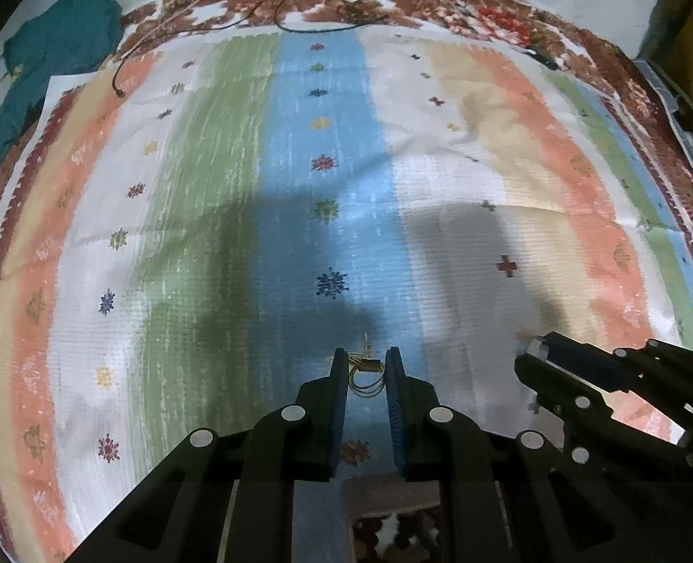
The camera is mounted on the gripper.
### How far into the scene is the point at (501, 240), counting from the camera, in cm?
23.1

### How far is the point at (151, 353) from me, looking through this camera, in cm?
17.8

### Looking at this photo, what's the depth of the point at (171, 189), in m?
0.233

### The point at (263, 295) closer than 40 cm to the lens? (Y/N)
Y.

